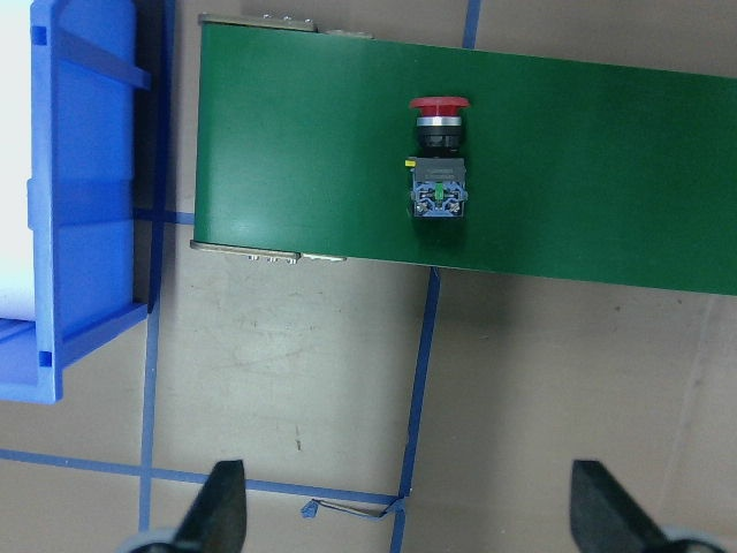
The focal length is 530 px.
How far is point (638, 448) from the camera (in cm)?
48.5
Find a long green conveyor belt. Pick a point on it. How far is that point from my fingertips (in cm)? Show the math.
Where the fingertips would meet: pixel (412, 470), depth ≈ 16.0 cm
Long green conveyor belt: pixel (602, 166), depth ≈ 37.7 cm
Forward = object depth − fingertip depth = 37.7 − 16.0 = 21.7 cm
Right of the fingertips ≈ 15.1 cm
Down from the fingertips ≈ -13.7 cm
Total distance = √(forward² + right² + down²) = √(21.7² + 15.1² + (-13.7)²) = 29.8 cm
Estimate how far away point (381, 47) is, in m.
0.363
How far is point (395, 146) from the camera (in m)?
0.375
